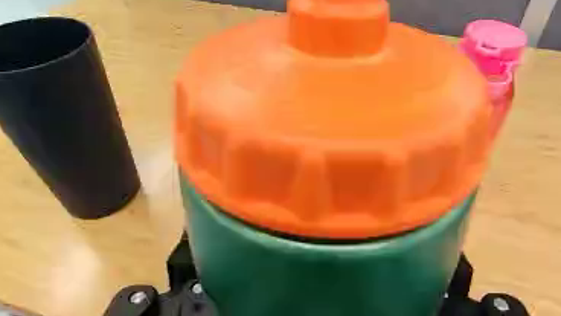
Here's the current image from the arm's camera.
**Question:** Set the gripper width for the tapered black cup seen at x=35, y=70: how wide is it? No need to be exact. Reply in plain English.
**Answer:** The tapered black cup seen at x=35, y=70 has a width of 0.08 meters.

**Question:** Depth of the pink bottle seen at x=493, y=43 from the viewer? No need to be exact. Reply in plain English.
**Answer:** The camera sees the pink bottle seen at x=493, y=43 at a depth of 0.28 meters.

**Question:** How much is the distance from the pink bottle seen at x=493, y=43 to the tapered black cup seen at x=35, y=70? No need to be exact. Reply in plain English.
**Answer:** A straight line from the pink bottle seen at x=493, y=43 to the tapered black cup seen at x=35, y=70 would be 0.33 meters long.

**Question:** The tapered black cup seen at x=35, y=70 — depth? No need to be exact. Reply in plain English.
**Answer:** The camera sees the tapered black cup seen at x=35, y=70 at a depth of 0.24 meters.

